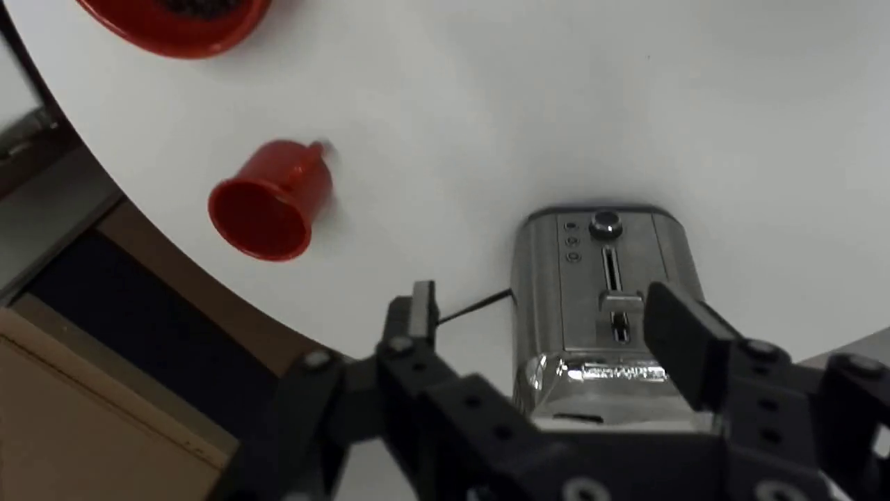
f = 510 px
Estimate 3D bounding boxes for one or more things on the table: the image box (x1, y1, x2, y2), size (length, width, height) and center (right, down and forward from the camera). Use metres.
- red mug: [208, 140, 332, 261]; [0.090, 0.088, 0.081]; [-0.155, -0.051, 0.471] m

